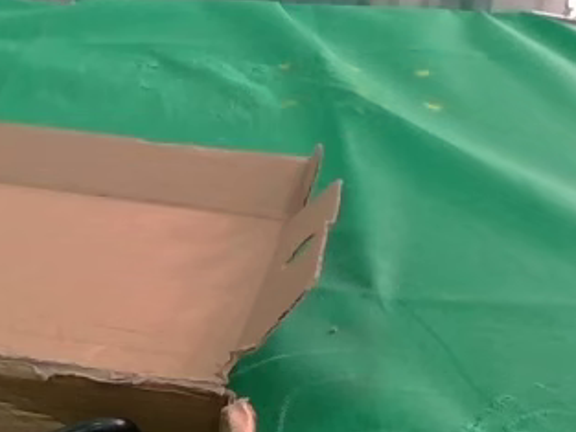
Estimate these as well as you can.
* **depth at pixel (x=81, y=151):** 17.3 inches
* **point-to-point distance pixel (x=300, y=151)–pixel (x=477, y=249):** 5.3 inches
* **pixel (x=148, y=122) observed depth:** 19.7 inches
* **nearest to cam (pixel (x=300, y=151)|pixel (x=442, y=32)):** pixel (x=300, y=151)
